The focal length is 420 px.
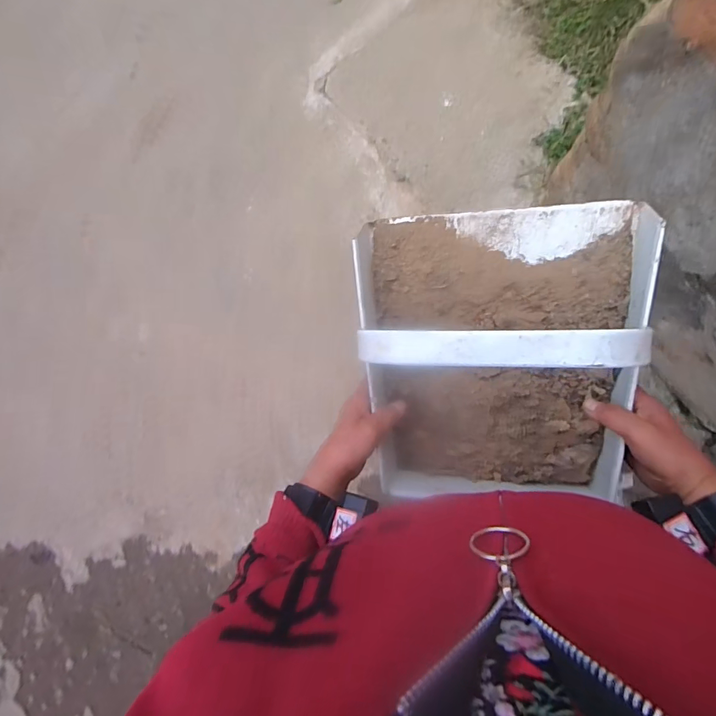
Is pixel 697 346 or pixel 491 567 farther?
pixel 697 346

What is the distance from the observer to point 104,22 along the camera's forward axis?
5.046 feet

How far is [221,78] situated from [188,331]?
96.4cm

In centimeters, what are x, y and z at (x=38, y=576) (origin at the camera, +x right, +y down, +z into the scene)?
(-120.2, 82.4, 156.9)

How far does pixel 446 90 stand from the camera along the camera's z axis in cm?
134.0

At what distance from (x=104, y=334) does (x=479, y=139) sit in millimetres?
1498

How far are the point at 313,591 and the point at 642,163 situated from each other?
34.68 inches

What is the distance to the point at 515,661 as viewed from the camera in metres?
0.160

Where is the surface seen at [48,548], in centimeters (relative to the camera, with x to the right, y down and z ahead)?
(-116.3, 71.5, 156.7)

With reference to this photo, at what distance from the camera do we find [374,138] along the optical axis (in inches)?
54.18

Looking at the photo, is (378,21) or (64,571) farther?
(64,571)

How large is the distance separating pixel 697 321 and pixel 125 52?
6.700ft

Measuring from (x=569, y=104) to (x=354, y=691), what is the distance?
155.1 centimetres

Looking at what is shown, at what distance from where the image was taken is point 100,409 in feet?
4.981

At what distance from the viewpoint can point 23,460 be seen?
161.7cm

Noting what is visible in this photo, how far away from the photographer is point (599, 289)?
417 millimetres

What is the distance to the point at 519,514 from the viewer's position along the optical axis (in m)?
0.239

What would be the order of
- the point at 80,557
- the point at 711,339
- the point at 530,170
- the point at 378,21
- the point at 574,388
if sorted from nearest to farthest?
the point at 574,388 < the point at 711,339 < the point at 530,170 < the point at 378,21 < the point at 80,557

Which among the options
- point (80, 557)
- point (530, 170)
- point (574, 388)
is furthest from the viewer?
point (80, 557)

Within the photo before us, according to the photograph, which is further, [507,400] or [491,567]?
[507,400]

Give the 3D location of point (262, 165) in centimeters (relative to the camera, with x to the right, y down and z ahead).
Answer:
(-33.5, -67.7, 146.7)

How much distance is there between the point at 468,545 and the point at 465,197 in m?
1.308

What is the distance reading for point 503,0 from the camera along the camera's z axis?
133.6 cm
